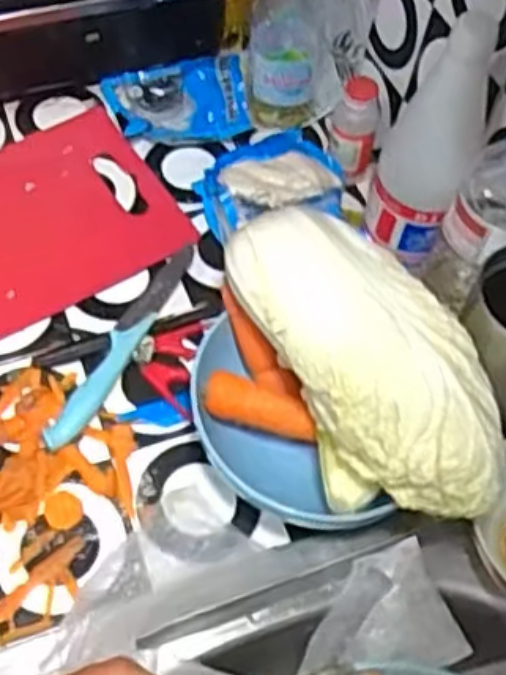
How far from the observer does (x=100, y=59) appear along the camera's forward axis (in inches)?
31.58

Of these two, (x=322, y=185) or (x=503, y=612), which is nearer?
(x=503, y=612)

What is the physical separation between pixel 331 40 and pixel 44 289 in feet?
1.14

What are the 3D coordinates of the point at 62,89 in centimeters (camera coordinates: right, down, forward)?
(-18.0, -23.3, 81.7)

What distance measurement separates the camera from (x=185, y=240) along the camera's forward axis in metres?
0.75

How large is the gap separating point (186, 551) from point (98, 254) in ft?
0.84

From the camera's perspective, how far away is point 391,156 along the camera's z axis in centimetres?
67.3

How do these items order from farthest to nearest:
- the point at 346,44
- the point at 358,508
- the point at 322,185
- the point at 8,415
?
1. the point at 346,44
2. the point at 322,185
3. the point at 8,415
4. the point at 358,508

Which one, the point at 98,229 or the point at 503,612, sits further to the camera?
the point at 98,229

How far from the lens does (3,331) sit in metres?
0.70

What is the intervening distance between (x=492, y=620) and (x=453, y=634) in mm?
37

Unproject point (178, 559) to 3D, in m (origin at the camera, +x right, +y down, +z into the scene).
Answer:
(-0.049, 0.141, 0.612)

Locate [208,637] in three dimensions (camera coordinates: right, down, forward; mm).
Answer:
(-28, 185, 599)

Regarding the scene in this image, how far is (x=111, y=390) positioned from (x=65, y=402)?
3.5 centimetres

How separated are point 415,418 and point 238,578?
17.3cm

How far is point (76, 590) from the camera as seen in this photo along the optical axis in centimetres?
61.3

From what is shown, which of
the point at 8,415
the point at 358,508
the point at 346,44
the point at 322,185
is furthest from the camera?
the point at 346,44

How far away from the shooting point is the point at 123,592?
0.59 m

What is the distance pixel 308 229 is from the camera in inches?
22.87

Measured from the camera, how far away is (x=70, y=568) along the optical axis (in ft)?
2.03

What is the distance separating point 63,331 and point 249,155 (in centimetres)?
21.7

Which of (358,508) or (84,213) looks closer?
(358,508)

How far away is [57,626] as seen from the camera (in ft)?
1.94
